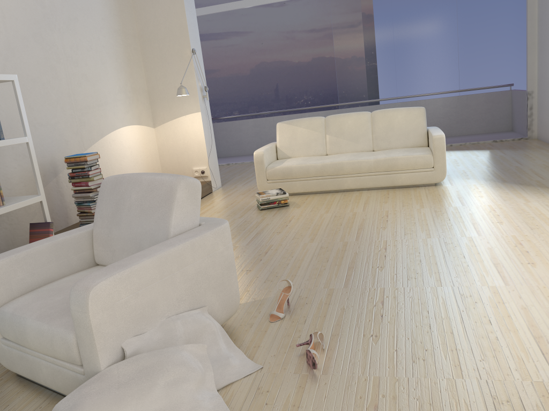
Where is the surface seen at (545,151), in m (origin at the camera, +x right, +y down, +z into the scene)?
(3.72, -0.75, 6.52)

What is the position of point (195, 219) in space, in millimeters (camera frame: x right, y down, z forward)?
(-395, 71, 2393)

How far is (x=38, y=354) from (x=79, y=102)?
354cm

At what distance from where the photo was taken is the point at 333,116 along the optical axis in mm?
5989

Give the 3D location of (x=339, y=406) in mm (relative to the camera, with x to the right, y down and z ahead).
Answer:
(244, 761, 1796)

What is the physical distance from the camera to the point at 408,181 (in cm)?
528

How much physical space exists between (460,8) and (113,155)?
19.1 feet

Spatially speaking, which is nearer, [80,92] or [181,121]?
[80,92]

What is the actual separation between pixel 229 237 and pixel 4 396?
124 cm

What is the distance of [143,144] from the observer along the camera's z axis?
20.3 feet

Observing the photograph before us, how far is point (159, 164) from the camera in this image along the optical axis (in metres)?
6.56

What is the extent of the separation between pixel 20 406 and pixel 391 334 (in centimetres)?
168

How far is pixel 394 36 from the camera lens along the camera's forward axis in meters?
7.88

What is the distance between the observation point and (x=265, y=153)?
5692 millimetres

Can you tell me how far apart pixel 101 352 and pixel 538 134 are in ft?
25.5

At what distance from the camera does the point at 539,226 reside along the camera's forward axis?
3516 millimetres

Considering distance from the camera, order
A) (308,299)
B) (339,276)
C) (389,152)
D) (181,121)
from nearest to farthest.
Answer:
(308,299)
(339,276)
(389,152)
(181,121)

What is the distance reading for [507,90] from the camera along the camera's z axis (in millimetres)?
7667

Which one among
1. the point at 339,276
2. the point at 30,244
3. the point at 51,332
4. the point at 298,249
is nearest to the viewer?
the point at 51,332

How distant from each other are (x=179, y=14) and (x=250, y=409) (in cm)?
538

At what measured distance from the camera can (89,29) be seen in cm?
523

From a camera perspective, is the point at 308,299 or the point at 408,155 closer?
the point at 308,299

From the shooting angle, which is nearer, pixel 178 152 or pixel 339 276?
pixel 339 276
